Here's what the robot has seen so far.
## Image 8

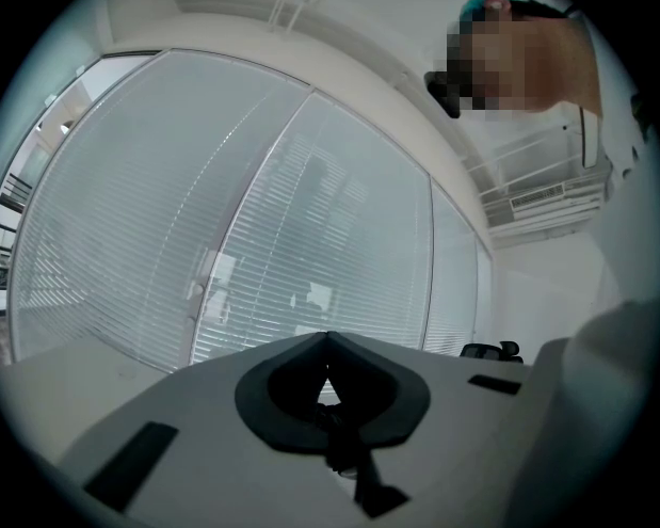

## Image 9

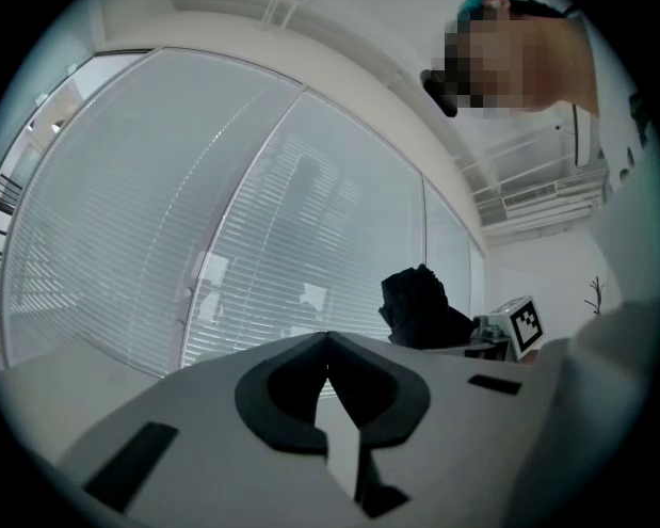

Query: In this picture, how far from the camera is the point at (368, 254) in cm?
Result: Around 75.1 centimeters
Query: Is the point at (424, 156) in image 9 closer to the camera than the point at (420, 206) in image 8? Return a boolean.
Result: False
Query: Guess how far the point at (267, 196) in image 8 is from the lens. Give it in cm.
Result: Around 53.7 centimeters
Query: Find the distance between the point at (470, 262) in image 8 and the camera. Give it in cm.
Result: Around 142.4 centimeters
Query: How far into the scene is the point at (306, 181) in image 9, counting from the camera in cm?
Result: Around 62.7 centimeters
